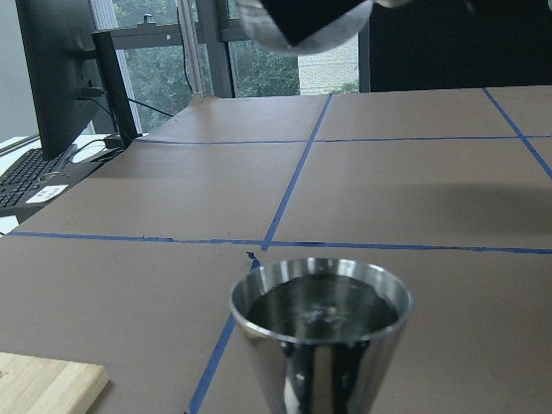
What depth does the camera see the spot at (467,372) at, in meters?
about 0.381 m
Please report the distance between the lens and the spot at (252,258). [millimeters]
about 569 mm
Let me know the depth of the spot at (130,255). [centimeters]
about 60.4 cm
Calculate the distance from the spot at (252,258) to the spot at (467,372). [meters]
about 0.276 m
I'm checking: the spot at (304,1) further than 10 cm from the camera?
yep
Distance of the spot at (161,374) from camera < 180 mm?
nope
